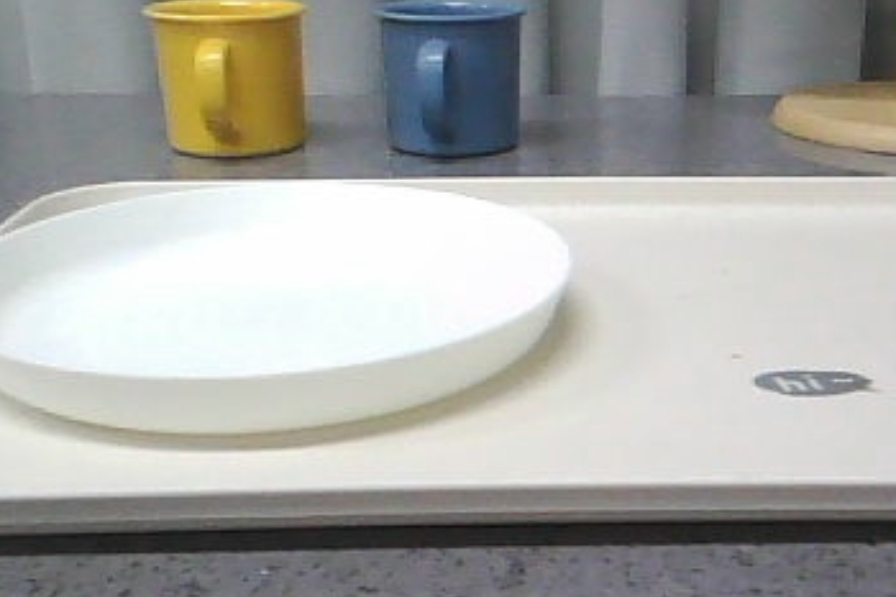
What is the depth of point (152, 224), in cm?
44.4
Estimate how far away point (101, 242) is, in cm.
43.1
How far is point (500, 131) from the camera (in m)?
0.617
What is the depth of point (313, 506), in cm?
26.4
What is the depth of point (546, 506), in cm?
26.7
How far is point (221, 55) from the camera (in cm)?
58.4
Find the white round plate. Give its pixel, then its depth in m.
(49, 306), 0.403 m
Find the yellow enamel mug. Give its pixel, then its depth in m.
(229, 65), 0.586 m
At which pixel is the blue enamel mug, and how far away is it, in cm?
(449, 60), 58.7 cm
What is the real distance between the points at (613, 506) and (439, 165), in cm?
38.3
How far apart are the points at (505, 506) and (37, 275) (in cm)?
21.9
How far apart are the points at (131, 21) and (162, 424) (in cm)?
54.4
